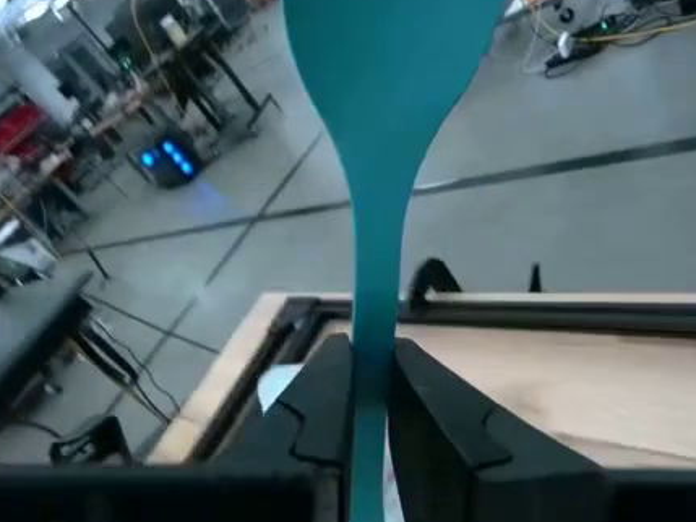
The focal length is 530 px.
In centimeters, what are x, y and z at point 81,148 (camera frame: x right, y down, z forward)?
(-254.4, -107.6, 491.6)

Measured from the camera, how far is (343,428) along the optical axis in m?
0.07

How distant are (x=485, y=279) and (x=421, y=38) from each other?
187.7 cm

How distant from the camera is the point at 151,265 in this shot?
3.73 m

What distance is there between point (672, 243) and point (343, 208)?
1557mm

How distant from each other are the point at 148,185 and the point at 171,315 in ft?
9.11

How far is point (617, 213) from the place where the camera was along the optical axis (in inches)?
71.13

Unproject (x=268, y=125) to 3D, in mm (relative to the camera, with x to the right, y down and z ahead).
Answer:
(-724, -1221, 4755)

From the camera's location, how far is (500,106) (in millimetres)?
2794

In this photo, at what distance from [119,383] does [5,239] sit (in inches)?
152.74

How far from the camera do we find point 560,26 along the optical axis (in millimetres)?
2922

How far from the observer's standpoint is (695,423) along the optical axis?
0.36 meters

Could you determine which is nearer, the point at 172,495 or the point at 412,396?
the point at 172,495

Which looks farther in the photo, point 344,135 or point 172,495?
point 344,135

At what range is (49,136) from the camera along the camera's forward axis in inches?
187.50

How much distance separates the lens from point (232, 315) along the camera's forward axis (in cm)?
258.0

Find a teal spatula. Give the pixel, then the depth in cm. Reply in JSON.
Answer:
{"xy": [375, 169], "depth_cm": 9.3}

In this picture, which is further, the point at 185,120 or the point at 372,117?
the point at 185,120
